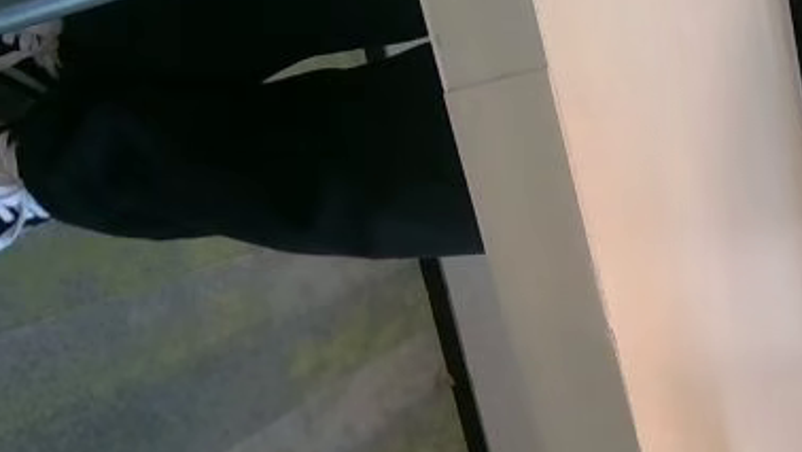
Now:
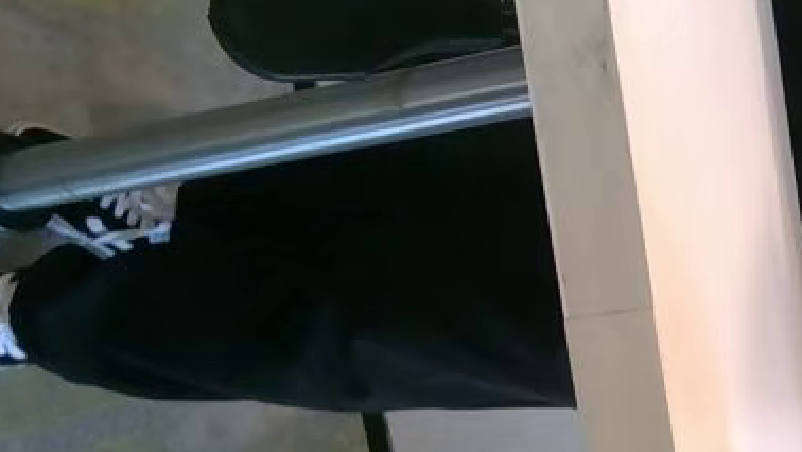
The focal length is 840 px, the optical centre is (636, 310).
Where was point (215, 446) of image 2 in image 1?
[305, 303]
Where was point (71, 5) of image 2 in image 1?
out of view
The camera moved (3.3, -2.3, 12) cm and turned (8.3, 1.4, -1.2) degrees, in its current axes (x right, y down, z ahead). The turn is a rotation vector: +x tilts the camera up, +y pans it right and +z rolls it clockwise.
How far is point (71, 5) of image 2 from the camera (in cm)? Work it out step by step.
Match in image 1: out of view, so can't triangulate
Depth by eye ≈ 96.8 cm
